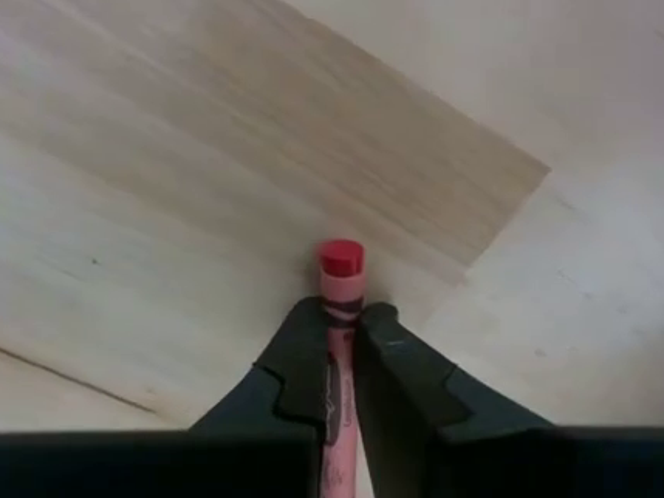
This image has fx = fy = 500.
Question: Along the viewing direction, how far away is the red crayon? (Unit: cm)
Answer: Roughly 9.5 centimeters

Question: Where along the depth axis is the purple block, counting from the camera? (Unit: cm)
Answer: Not in frame

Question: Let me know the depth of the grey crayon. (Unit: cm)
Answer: Grey crayon not found

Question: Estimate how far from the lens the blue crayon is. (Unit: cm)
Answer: Not found

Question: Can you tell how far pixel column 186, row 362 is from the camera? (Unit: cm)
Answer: Roughly 10.7 centimeters

